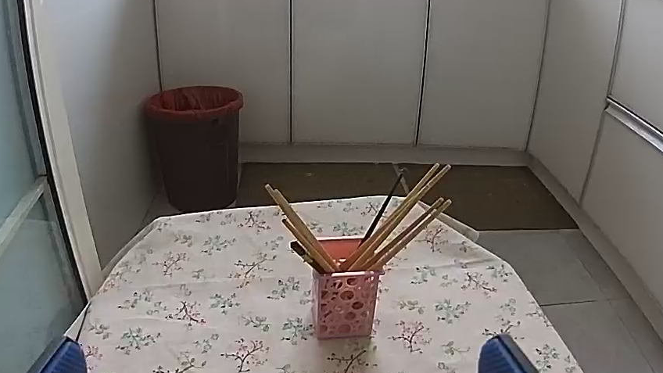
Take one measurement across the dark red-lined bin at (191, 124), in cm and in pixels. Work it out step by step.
Real size ≈ 22.2 cm
Opposite edges: (155, 152), (238, 144)
Size in the image = √((238 − 155)² + (152 − 144)²) = 83 px
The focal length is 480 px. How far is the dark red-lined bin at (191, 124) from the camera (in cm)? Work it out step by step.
Depth = focal length × real size ÷ size in the image = 480 × 22.2 ÷ 83 = 128.4 cm
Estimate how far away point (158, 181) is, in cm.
143.5
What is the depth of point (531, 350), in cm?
53.3
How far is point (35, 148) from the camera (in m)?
0.518
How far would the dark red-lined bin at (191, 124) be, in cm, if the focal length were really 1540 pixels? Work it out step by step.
Depth = focal length × real size ÷ size in the image = 1540 × 22.2 ÷ 83 = 411.9 cm
